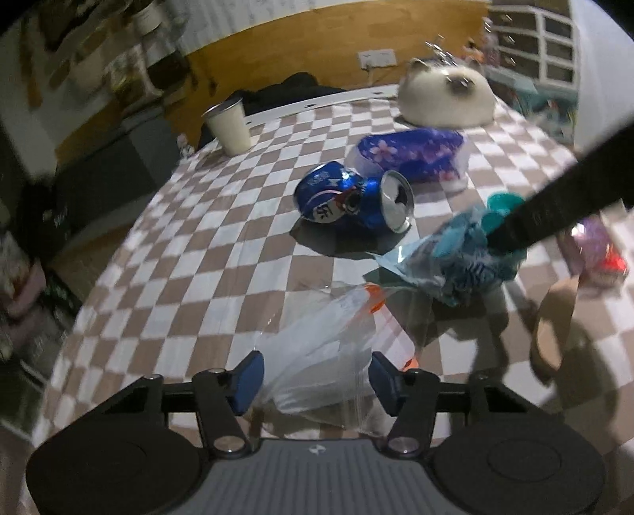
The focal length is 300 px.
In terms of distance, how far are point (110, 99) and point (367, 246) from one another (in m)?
1.770

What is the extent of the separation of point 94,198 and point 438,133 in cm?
159.5

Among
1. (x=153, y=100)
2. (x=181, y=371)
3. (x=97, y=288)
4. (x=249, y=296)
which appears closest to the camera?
(x=181, y=371)

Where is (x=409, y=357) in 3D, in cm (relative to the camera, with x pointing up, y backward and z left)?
(-4.2, -17.3, -5.7)

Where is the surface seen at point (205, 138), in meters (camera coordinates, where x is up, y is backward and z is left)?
(0.542, -0.914, 0.398)

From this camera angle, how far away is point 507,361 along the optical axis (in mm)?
155

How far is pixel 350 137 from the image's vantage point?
0.426 metres

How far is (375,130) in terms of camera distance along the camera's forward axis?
16.70 inches

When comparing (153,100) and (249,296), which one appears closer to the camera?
(249,296)

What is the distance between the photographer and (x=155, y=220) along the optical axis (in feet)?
1.379

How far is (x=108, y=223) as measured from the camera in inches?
44.76

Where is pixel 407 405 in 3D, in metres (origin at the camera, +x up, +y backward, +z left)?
(-0.033, -0.077, -0.026)

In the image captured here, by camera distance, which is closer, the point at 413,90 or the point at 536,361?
the point at 536,361

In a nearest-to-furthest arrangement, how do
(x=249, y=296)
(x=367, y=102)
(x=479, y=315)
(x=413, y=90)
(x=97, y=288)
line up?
(x=479, y=315) < (x=249, y=296) < (x=97, y=288) < (x=413, y=90) < (x=367, y=102)

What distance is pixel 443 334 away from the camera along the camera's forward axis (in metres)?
0.181

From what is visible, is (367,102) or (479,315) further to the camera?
(367,102)

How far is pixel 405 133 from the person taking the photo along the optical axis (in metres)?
0.252

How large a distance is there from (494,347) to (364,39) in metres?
1.394

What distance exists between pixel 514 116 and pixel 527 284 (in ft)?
1.315

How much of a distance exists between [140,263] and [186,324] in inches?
6.57

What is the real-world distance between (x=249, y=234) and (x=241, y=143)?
29.7 centimetres

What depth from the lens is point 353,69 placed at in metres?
1.063

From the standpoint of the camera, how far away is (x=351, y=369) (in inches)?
5.68
